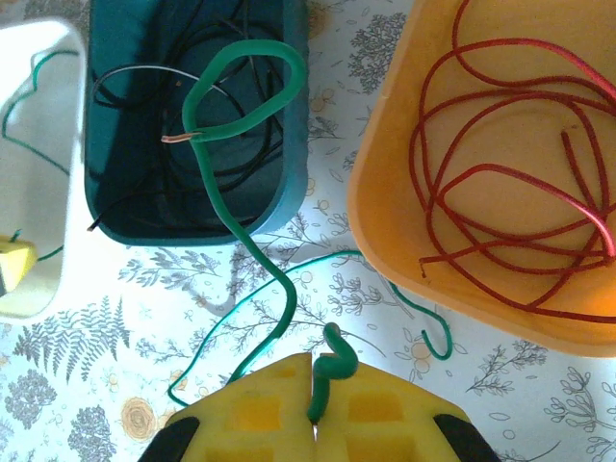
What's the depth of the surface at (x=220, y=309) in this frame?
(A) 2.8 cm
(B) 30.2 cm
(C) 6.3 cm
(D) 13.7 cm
B
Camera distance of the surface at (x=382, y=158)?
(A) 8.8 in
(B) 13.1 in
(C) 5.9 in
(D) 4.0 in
A
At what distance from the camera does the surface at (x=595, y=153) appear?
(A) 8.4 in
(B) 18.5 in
A
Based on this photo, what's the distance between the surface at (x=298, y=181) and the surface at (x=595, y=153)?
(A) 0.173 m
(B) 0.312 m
A
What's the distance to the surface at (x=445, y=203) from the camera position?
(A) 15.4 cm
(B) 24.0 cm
B
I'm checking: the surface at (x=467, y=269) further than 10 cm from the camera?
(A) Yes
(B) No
A
